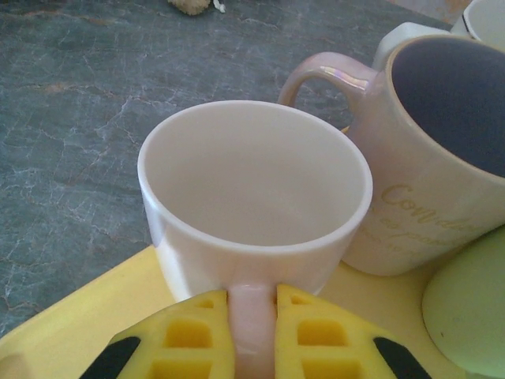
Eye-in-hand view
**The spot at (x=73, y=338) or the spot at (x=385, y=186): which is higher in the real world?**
spot at (x=385, y=186)

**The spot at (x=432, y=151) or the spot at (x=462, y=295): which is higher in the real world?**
spot at (x=432, y=151)

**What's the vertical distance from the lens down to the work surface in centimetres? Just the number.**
19.6

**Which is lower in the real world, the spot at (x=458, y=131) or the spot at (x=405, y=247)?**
spot at (x=405, y=247)

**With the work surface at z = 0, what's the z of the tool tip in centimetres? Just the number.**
9.8

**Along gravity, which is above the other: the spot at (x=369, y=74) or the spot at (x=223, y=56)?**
spot at (x=369, y=74)

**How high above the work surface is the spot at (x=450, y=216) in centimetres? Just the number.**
9.4

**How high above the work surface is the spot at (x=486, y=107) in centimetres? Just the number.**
10.2

